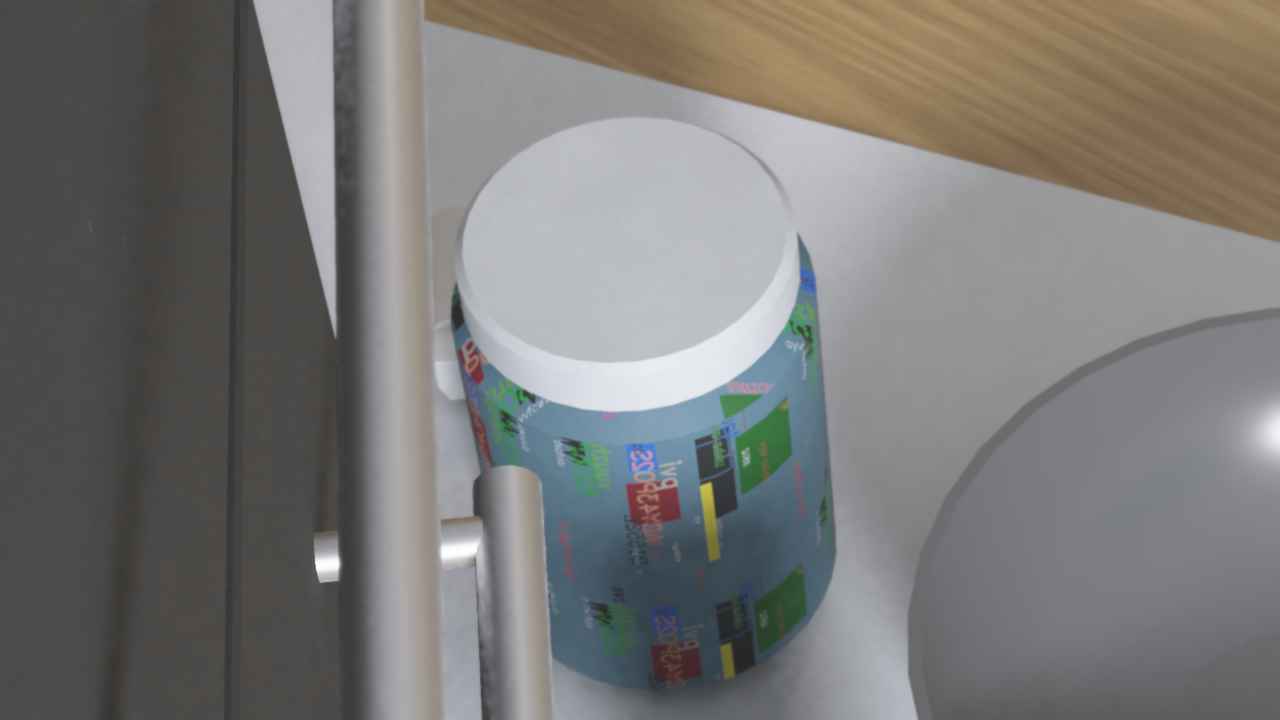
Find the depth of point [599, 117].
0.910 meters
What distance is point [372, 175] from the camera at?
0.404 meters
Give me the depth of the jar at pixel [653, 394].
0.715 meters
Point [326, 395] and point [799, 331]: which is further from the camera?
Point [799, 331]
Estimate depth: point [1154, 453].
0.791 meters
